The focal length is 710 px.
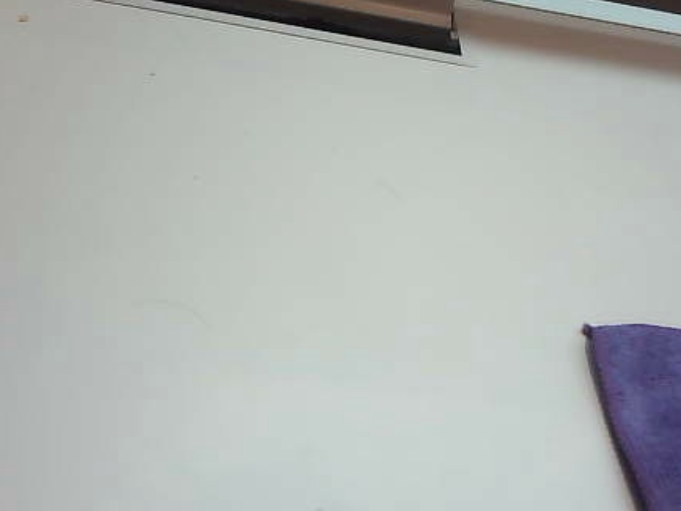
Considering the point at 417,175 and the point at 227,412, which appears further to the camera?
the point at 417,175

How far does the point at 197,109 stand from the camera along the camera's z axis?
1.349 feet

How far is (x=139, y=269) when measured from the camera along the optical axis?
30.1 cm

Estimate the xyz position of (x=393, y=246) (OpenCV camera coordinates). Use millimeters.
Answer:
(25, -4, 335)

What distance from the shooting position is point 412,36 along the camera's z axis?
21.38 inches

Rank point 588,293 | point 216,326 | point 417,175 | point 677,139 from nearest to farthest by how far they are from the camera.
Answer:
point 216,326 < point 588,293 < point 417,175 < point 677,139

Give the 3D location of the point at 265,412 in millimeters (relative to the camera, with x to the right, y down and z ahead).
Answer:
(-26, 55, 251)

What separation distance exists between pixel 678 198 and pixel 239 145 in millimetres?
253

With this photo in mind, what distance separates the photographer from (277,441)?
242mm

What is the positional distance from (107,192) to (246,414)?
14.3 cm

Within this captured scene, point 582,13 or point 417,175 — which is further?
point 582,13

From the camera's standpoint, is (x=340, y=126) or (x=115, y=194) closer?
(x=115, y=194)

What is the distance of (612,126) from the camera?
0.470 meters

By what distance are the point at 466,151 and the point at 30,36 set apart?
0.270 m

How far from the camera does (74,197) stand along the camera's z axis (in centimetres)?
33.3

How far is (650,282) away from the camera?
33.8 centimetres

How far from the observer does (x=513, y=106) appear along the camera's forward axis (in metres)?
0.473

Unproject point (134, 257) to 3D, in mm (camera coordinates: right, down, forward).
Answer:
(-85, 1, 307)

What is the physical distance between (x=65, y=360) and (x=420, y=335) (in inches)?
5.17

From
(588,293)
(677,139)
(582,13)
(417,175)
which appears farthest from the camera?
(582,13)

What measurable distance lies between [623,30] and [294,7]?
298 mm

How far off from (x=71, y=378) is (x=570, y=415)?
0.589ft

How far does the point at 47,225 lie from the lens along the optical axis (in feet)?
1.035
